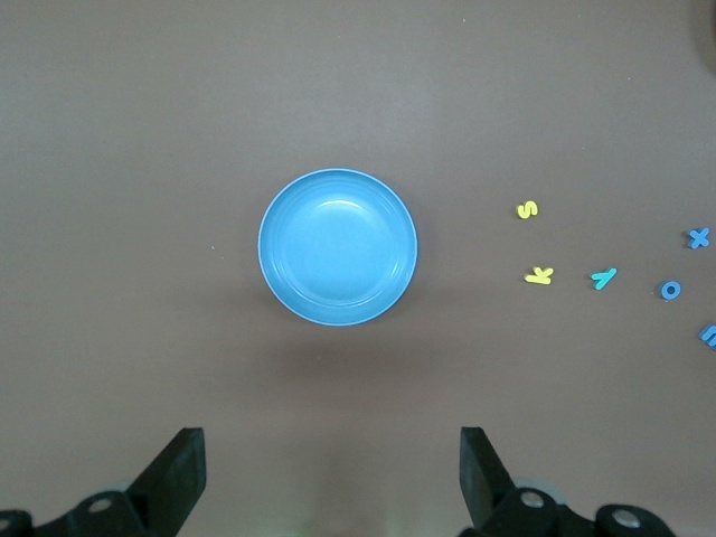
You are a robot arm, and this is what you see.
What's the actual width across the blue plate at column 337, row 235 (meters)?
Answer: 0.20 m.
